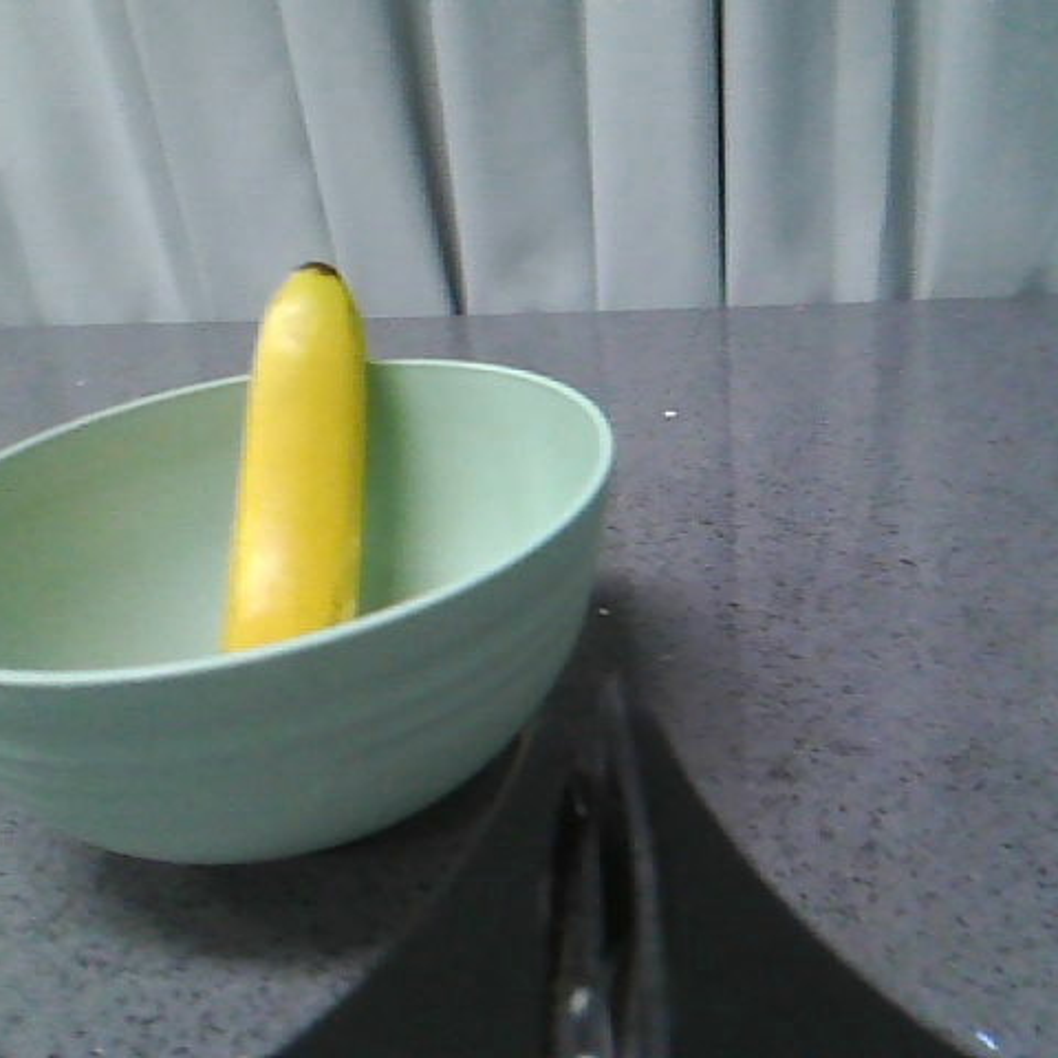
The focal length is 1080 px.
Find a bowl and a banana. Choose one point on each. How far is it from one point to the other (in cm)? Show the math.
Bowl: pixel (49, 585), depth ≈ 34.2 cm
Banana: pixel (296, 549), depth ≈ 33.6 cm
Gap across the image ≈ 7.9 cm
Depth gap = 34.2 − 33.6 = 0.6 cm
Total distance = √(gap across the image² + depth gap²) = √(7.9² + 0.6²) = 7.9 cm
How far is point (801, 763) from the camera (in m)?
0.319
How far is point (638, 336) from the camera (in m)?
0.714
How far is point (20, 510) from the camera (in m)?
0.340
